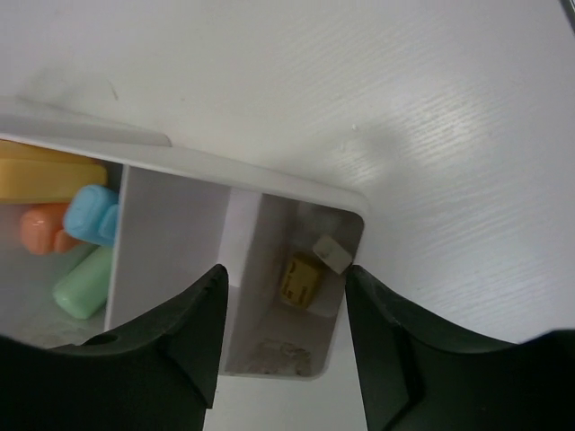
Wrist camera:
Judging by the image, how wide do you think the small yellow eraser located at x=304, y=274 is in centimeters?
The small yellow eraser located at x=304, y=274: about 2.3 cm.
